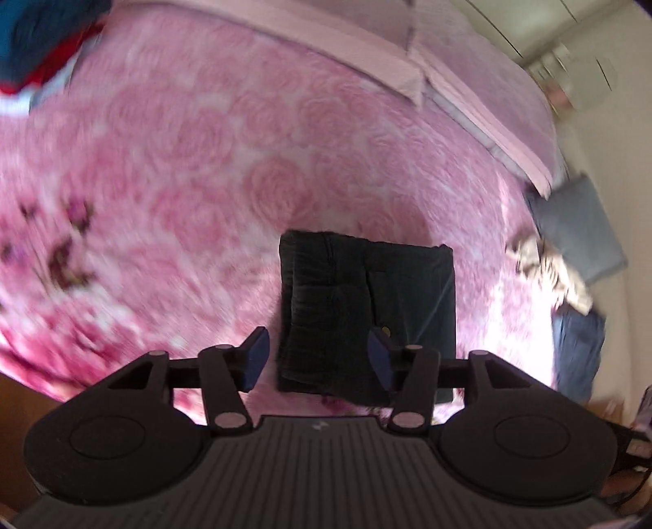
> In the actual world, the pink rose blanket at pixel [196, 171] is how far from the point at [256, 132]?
0.13 m or so.
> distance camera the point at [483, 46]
Roughly 0.69 m from the viewpoint.
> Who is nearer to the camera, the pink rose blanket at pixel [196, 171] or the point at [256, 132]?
The pink rose blanket at pixel [196, 171] is closer.
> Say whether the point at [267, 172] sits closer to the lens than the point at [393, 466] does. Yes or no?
no
